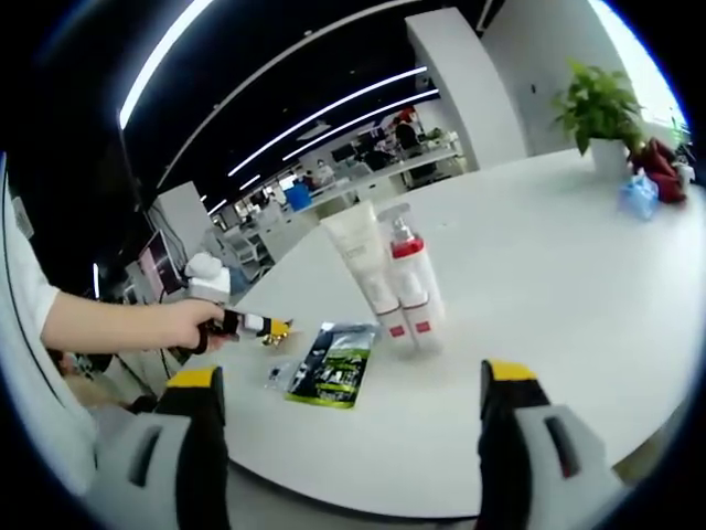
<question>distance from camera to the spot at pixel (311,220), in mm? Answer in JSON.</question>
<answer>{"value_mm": 2983}</answer>
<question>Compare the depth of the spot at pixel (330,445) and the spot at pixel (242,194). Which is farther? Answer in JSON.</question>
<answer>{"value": "spot at pixel (242,194)"}</answer>
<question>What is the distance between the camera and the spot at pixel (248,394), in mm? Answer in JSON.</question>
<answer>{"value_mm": 313}</answer>
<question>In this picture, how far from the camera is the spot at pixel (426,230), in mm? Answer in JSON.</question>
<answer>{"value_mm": 585}</answer>
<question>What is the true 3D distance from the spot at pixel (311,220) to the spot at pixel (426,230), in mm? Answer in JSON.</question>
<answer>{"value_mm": 2548}</answer>
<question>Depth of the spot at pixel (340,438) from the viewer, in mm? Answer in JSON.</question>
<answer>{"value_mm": 197}</answer>
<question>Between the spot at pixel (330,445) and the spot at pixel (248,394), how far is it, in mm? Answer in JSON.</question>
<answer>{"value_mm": 192}</answer>
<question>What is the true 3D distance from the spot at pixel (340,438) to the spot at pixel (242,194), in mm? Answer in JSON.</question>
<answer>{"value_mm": 5750}</answer>
